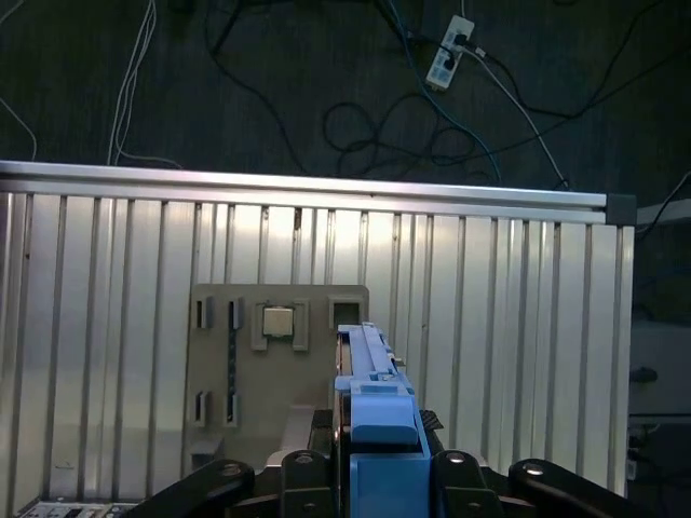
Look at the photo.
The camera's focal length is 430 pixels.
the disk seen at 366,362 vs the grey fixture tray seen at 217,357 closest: the disk
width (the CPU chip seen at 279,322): 3.4 cm
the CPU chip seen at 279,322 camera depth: 49.1 cm
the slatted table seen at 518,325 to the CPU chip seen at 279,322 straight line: 29.0 cm
